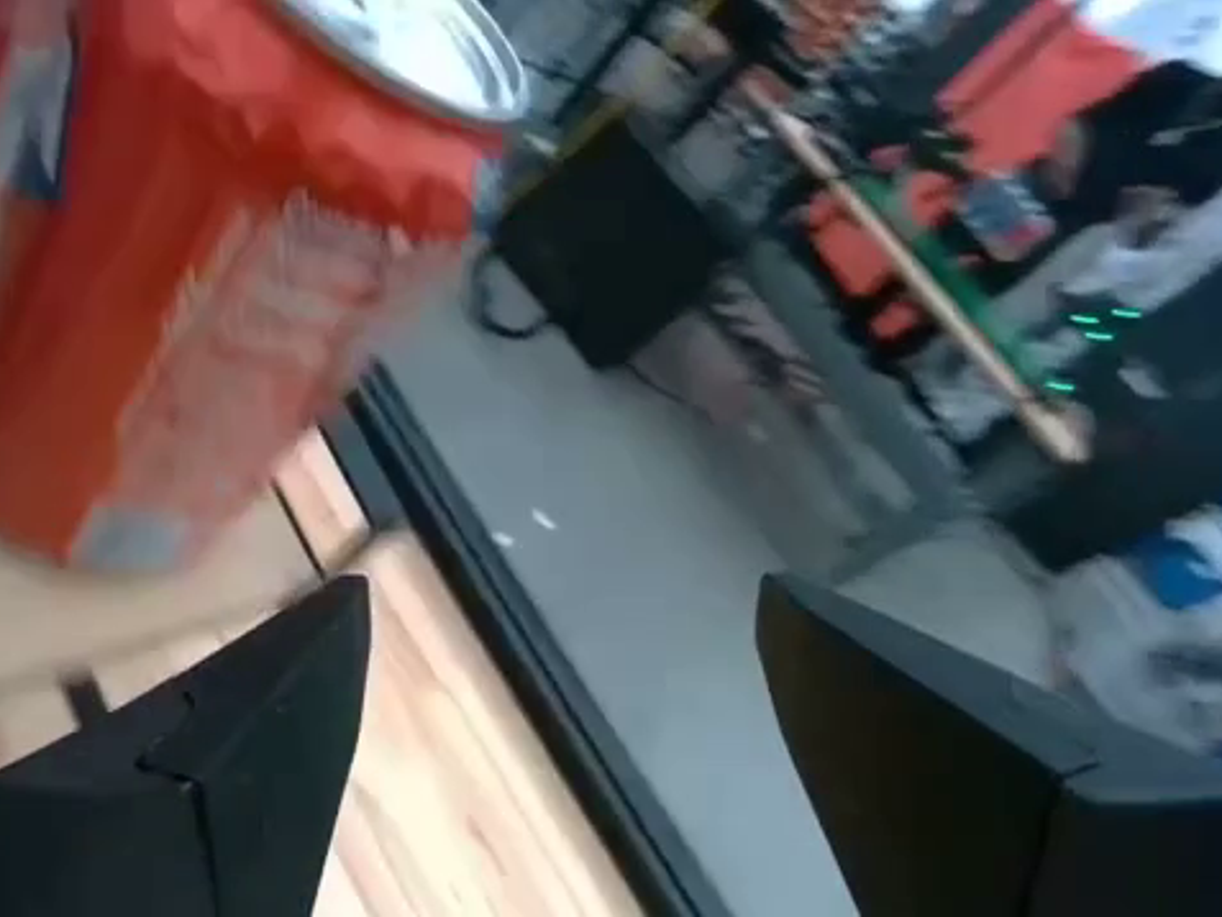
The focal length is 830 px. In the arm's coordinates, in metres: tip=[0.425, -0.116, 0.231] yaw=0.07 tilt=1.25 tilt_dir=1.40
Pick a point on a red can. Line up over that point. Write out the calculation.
Red can: pixel (195, 300)
Spot straight below the gripper: (272, 835)
Error right in the picture ≈ -0.058 m
Error up in the picture ≈ 0.037 m
Picture right, in the arm's axes = (cos(yaw), sin(yaw)) = (cos(0.07), sin(0.07)) = (0.998, 0.070)
Picture up, in the arm's axes = (-sin(yaw), cos(yaw)) = (-0.070, 0.998)
Move = error right × picture right + error up × picture up = -0.058 × (0.998, 0.070) + 0.037 × (-0.070, 0.998) = (-0.060, 0.033) m
Goal = tip + move = (0.425, -0.116) + (-0.060, 0.033) = (0.365, -0.083) m
Distance to move = √((-0.060)² + 0.033²) = 0.068 m
Already lined up (within 0.02 m)? 0.068 ≥ 0.02, so no
